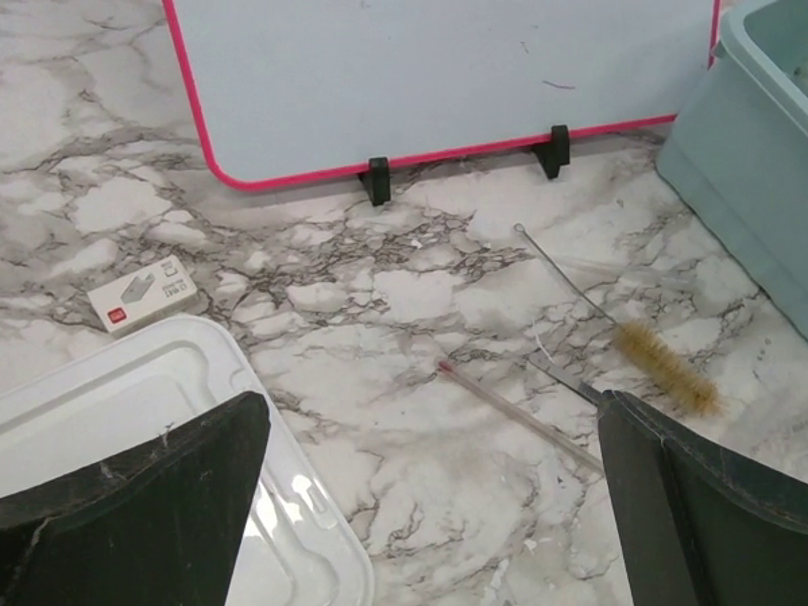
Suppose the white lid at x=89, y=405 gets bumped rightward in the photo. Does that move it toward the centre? yes
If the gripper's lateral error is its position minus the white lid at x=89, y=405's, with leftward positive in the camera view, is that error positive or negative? negative
